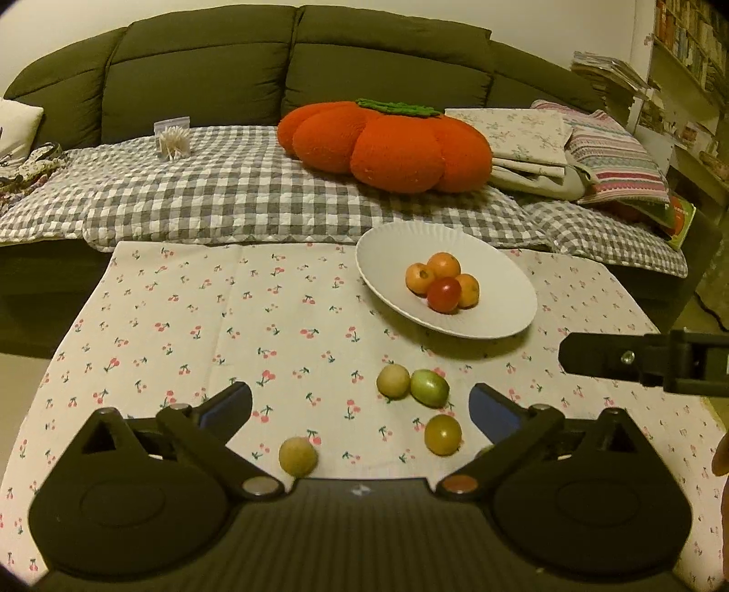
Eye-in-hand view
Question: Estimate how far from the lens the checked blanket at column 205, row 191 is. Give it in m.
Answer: Maybe 0.410m.

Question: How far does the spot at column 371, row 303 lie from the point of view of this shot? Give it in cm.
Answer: The spot at column 371, row 303 sits about 35.4cm away.

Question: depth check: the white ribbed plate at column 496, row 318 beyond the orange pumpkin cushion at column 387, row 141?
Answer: No

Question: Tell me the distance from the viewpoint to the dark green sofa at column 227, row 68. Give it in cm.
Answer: 69.8cm, roughly.

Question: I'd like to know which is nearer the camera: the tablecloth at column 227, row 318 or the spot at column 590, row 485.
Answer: The spot at column 590, row 485, by the look of it.

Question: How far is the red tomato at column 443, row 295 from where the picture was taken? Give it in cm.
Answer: Maybe 33.8cm.

